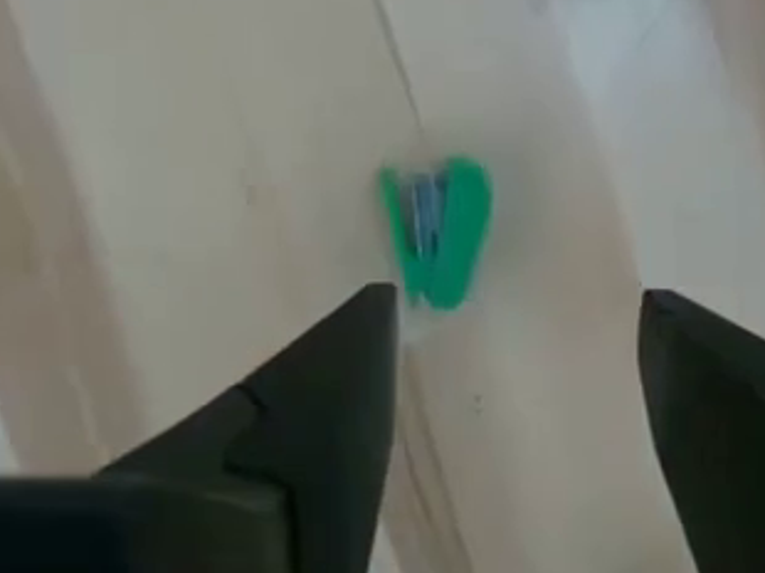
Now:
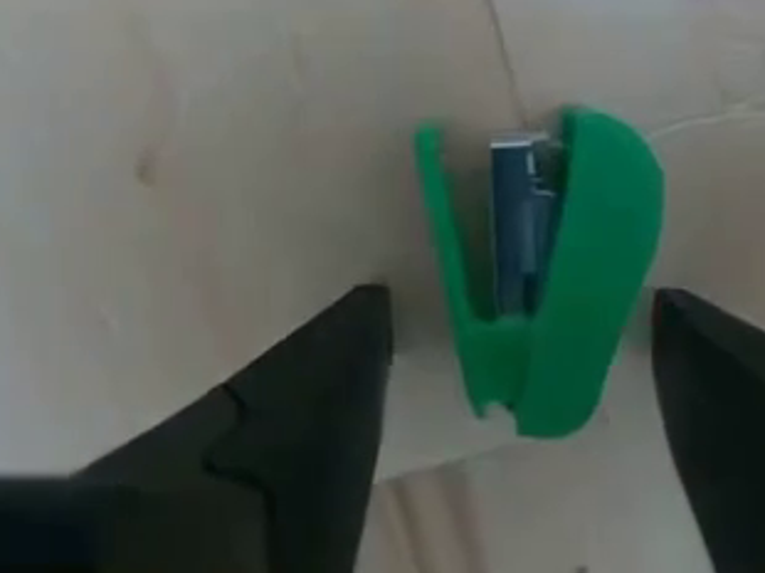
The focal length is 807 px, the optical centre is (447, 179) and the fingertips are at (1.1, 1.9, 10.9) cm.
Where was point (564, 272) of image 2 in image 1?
[449, 230]
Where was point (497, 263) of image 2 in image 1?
[419, 229]
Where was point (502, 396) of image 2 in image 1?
[422, 290]
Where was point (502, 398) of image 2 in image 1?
[423, 291]
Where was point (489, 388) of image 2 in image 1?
[417, 287]
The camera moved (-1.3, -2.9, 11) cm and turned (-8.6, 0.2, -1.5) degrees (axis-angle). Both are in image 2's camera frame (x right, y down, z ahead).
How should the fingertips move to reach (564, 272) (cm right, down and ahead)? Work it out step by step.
In image 1: (449, 230)
Lens distortion: small
Without the rotation = (449, 230) rotated by (8.6, -0.2, 1.5) degrees = (446, 109)
Parallax in y = 109 - 272 = -163 px
Pixels from centre = 109 - 179 = -70 px
Depth = (focal length * move down - pixels from centre * move ahead) / parallax = (807 * (-2.9) - (-70) * 11) / (-163) = (-2340.3 - (-770)) / (-163) = -1570.3 / (-163) = 9.6 cm
Right of the camera = (x - centre x) * depth / focal length = (564 - 447) * 9.6 / 807 = 1.4 cm
Down from the camera = (y - centre y) * depth / focal length = (272 - 179) * 9.6 / 807 = 1.1 cm
From the fingertips = (right, down, depth) - fingertips = (1.4, 1.1, 9.6) - (1.1, 1.9, 10.9) = (0.3, -0.8, -1.3) cm
Is that point where the fingertips would close? maybe
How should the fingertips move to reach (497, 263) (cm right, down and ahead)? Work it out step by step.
In image 1: (419, 229)
Lens distortion: small
Without the rotation = (419, 229) rotated by (8.6, -0.2, 1.5) degrees = (416, 107)
Parallax in y = 107 - 263 = -156 px
Pixels from centre = 107 - 179 = -72 px
Depth = (focal length * move down - pixels from centre * move ahead) / parallax = (807 * (-2.9) - (-72) * 11) / (-156) = (-2340.3 - (-792)) / (-156) = -1548.3 / (-156) = 9.9 cm
Right of the camera = (x - centre x) * depth / focal length = (497 - 447) * 9.9 / 807 = 0.6 cm
Down from the camera = (y - centre y) * depth / focal length = (263 - 179) * 9.9 / 807 = 1.0 cm
From the fingertips = (right, down, depth) - fingertips = (0.6, 1.0, 9.9) - (1.1, 1.9, 10.9) = (-0.5, -0.9, -1.0) cm
Is that point where the fingertips would close? maybe
